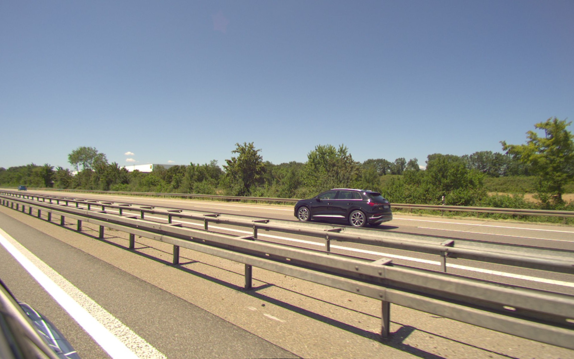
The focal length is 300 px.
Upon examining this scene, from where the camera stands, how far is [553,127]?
18.3 meters

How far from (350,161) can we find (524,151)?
42.9ft

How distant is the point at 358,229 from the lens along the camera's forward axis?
1192 cm

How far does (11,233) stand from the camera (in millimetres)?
8958

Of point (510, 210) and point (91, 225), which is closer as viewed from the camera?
point (91, 225)

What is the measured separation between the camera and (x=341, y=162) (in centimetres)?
2959

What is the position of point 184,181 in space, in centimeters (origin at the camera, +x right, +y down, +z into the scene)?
(-1650, 54, 4991)

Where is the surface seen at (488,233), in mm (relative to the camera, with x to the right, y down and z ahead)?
(7927, 2070, 11507)

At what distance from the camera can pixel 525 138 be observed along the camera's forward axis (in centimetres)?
2091

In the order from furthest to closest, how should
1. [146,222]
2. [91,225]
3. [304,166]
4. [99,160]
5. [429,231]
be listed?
[99,160], [304,166], [146,222], [91,225], [429,231]

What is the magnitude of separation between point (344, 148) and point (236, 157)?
1335 centimetres

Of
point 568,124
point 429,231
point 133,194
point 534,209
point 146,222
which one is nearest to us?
point 429,231

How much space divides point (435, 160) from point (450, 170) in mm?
1840

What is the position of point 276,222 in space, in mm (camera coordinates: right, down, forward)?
(-294, 2011, 13965)

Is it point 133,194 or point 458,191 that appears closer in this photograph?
point 458,191

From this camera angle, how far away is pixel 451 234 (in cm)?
1073

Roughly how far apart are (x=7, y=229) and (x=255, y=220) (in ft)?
29.8

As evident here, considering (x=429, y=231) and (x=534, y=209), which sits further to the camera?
(x=534, y=209)

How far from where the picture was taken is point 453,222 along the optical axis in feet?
33.0

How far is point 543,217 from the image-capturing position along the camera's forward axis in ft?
60.6

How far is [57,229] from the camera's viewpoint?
387 inches

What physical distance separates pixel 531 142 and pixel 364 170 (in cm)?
1182

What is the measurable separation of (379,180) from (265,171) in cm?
1504
